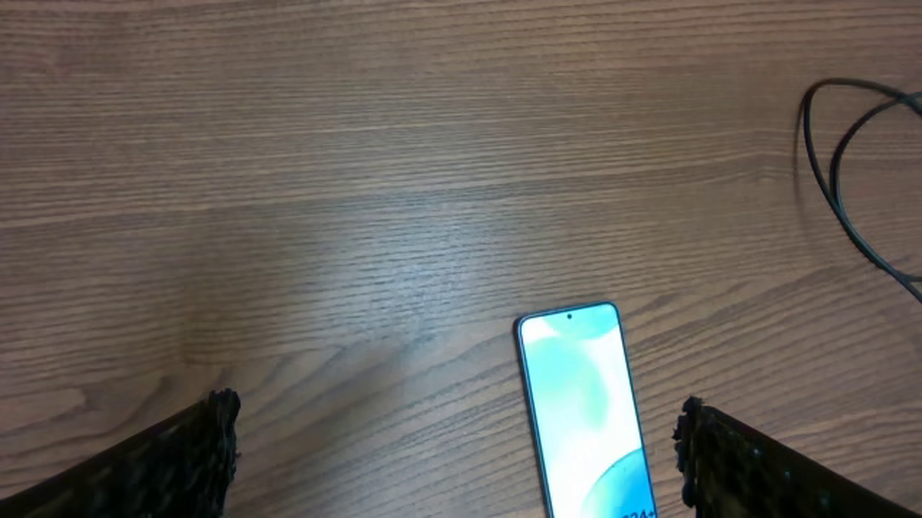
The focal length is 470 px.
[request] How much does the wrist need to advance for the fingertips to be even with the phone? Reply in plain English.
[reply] The forward distance from the fingertips along the approach axis to the phone is 154 mm.
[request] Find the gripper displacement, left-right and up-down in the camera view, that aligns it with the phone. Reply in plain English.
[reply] The horizontal and vertical correction to target the phone is 82 mm right and 165 mm down.
